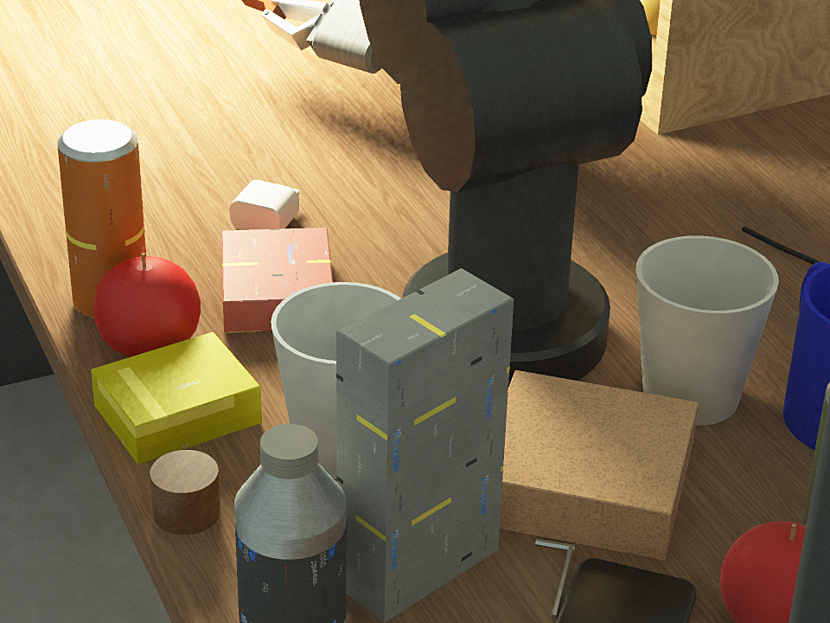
Prompt: Is the box seen at [422, 439] or the spot at pixel [506, 234] the nearer one?
Response: The box seen at [422, 439]

Prompt: Is it the cylinder seen at [185, 491] or the spot at pixel [442, 247] that's farther from the camera?
Response: The spot at pixel [442, 247]

Prompt: Find the distance between the spot at pixel [769, 156] and the camera.
Response: 150.5cm

